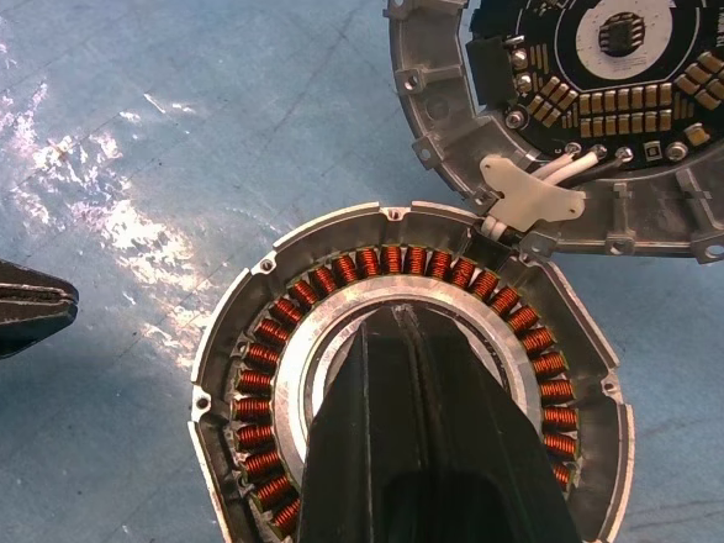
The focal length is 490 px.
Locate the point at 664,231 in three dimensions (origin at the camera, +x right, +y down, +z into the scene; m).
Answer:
(0.064, -0.009, 0.106)

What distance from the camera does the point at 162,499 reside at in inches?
5.04

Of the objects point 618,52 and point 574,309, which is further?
point 574,309

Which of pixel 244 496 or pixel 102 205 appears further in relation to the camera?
pixel 102 205

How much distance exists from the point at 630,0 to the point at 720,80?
0.072 feet

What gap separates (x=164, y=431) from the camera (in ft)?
0.441

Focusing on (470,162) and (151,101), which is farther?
(151,101)

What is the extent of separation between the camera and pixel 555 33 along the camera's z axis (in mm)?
100

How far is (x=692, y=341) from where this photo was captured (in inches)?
6.04

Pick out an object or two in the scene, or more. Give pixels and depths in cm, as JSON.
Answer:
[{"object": "motor housing", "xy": [234, 379], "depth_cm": 11.4}]

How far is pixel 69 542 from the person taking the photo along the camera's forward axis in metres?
0.123

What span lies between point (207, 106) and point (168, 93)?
0.054ft

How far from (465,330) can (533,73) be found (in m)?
0.060

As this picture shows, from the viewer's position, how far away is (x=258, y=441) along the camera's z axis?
10.8 cm

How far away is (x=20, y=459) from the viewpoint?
0.129 m

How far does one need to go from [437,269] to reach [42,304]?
0.300 feet

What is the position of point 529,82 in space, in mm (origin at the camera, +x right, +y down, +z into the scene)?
(36, -41, 107)

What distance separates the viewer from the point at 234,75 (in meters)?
0.183
